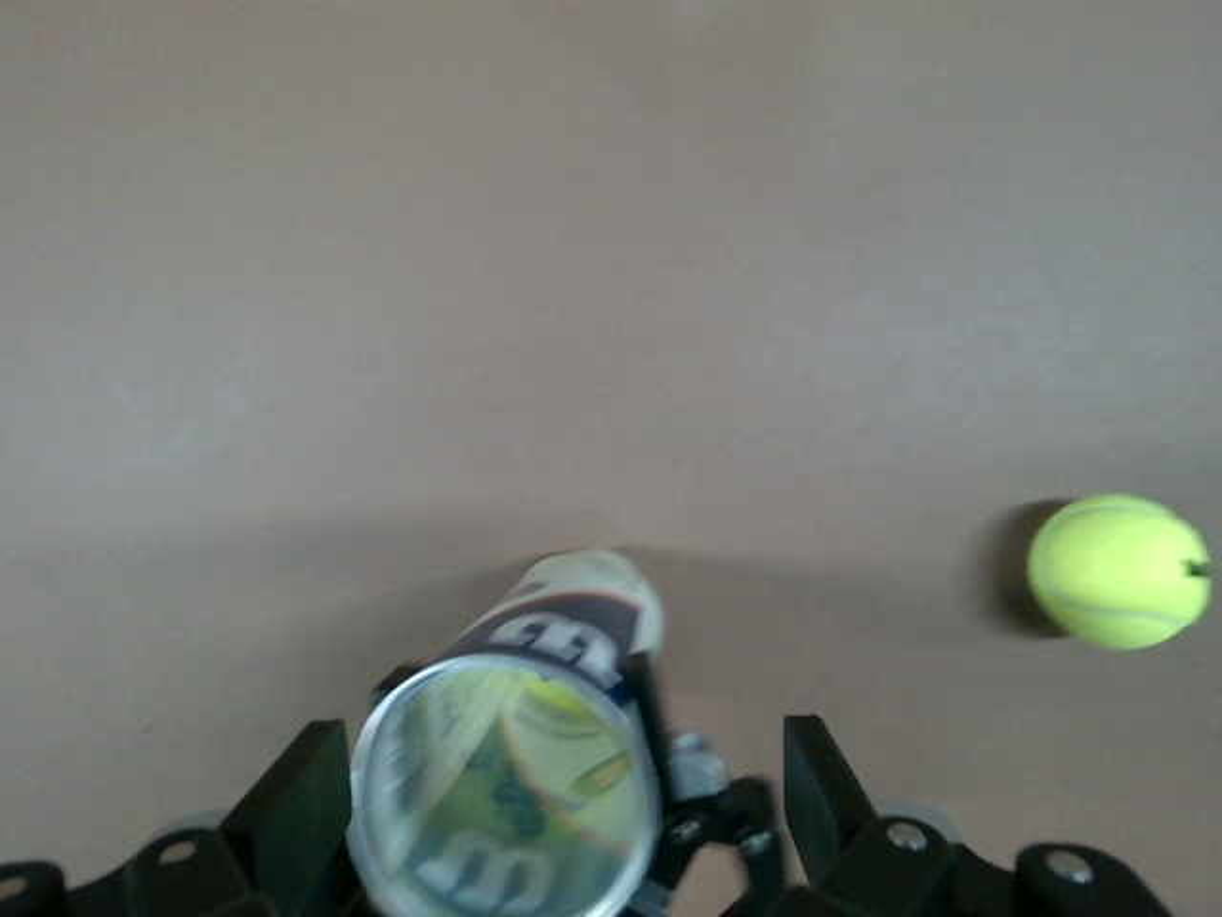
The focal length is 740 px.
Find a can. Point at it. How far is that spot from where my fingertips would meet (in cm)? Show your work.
Where the fingertips would meet: at (566, 730), depth: about 16.4 cm
Can: at (506, 797), depth: about 20.4 cm
Ahead = object depth - fingertip depth = 20.4 - 16.4 = 4.0 cm
Right of the fingertips: about -1.9 cm
Down from the fingertips: about 3.3 cm
Straight-line distance = sqrt(ahead^2 + right^2 + down^2) = sqrt(4.0^2 + (-1.9)^2 + 3.3^2) = 5.5 cm
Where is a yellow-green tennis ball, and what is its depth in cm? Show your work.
Location: (1117, 568)
Opposite edges: (1118, 495), (1118, 648)
Apparent size = 648 - 495 = 153 px
Physical size: about 6.7 cm
Distance = focal length * physical size / apparent size = 740 * 6.7 / 153 = 32.4 cm
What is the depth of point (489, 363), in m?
0.39
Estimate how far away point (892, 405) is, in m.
0.37
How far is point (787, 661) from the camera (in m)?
0.38
